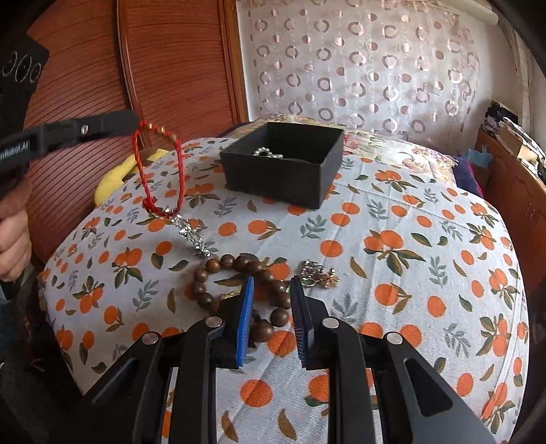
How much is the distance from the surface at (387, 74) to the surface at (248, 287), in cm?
Approximately 209.8 cm.

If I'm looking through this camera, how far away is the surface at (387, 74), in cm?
Depth: 126.8 cm.

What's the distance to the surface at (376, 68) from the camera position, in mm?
1275 mm or so.

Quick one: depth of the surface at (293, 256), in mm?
Somewhere near 189 mm.

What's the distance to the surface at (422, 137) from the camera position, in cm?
That's 146.5 cm.

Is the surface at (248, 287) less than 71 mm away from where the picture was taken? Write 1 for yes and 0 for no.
0

